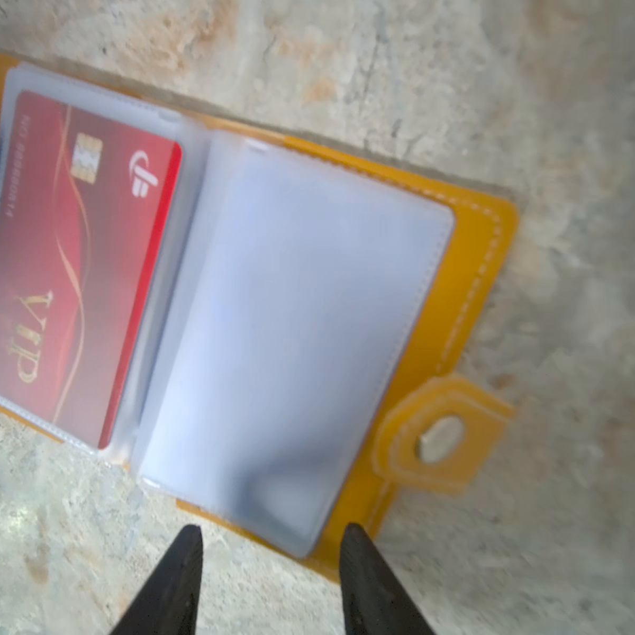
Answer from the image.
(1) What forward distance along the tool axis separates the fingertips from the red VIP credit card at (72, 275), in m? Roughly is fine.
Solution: 0.04 metres forward.
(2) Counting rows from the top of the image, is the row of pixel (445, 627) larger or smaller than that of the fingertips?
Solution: The row number is larger for pixel (445, 627).
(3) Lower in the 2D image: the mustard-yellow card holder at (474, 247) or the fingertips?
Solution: In the 2D image, the fingertips appear lower than the mustard-yellow card holder at (474, 247).
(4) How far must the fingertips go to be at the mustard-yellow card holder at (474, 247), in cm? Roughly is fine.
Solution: approx 9 centimetres
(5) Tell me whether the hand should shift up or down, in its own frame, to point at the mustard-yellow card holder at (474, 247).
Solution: Move the gripper up.
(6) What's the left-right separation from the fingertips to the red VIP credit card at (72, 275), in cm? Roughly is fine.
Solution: Something like 6 centimetres left.
